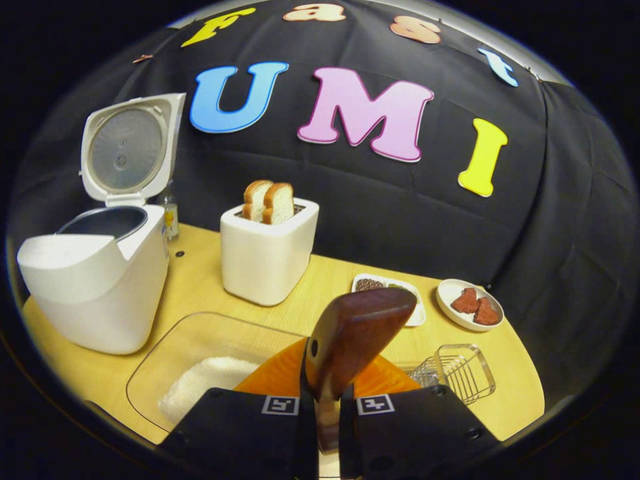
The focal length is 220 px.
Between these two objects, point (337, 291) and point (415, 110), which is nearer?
point (337, 291)

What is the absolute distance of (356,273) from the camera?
0.499 m

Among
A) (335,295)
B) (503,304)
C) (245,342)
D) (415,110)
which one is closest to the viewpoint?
(245,342)

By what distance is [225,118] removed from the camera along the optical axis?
0.494 meters

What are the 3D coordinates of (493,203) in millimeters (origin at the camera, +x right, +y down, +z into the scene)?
(613, -156, 565)

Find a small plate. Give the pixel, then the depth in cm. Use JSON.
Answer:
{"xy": [471, 303], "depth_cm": 39.2}

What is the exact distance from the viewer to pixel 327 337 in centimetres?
6.8

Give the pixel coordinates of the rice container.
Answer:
(198, 363)

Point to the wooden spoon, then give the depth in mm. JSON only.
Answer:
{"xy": [355, 337], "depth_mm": 61}

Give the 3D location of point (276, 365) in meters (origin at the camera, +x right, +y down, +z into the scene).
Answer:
(-0.024, 0.077, 0.096)

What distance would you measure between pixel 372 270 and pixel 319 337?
0.472 meters

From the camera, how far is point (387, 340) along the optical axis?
6.4 cm

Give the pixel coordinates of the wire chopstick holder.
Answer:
(457,370)

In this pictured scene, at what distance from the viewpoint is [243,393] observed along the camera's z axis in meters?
0.061

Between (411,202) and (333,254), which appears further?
(333,254)

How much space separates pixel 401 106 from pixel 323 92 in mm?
226

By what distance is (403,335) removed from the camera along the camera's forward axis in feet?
1.042

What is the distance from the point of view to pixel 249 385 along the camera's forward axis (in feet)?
0.239

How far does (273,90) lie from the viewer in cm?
46.5

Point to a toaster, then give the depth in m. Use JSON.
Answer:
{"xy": [268, 257], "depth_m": 0.302}

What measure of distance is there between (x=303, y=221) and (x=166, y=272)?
0.273 meters

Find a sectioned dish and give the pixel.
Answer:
[417,313]

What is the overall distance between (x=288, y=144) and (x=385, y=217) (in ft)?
1.218
